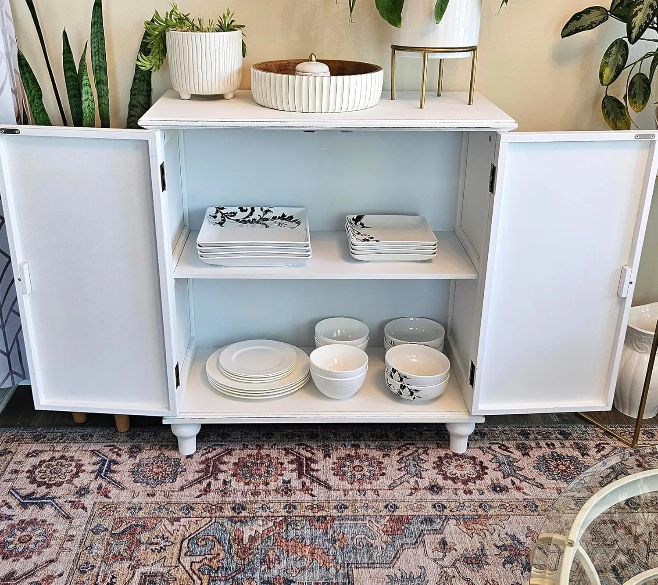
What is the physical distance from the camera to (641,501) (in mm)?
1215

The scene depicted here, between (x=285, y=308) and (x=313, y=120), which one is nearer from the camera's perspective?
(x=313, y=120)

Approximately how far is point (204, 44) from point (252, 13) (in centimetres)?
24

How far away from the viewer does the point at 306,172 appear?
2143 mm

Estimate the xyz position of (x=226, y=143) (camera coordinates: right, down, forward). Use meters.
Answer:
(-0.30, -0.44, 2.09)

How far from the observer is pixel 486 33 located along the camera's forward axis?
202 centimetres

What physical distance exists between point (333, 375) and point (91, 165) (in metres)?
0.84

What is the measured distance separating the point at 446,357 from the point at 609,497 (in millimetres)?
977

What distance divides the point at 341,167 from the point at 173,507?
3.50 feet

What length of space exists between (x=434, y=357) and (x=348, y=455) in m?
0.39

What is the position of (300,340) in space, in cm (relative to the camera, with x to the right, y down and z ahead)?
(-9, 16, 234)

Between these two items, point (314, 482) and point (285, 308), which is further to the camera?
point (285, 308)

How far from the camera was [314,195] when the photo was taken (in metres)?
2.17

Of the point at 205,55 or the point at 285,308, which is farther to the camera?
the point at 285,308

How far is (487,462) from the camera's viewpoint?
205cm

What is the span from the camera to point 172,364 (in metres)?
1.92

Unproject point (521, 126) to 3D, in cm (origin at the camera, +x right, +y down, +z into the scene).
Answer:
(57, -49, 213)

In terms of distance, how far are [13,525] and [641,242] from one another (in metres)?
1.74

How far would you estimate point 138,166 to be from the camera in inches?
67.8

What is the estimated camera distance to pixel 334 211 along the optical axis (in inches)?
86.6

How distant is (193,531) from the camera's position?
1774 millimetres
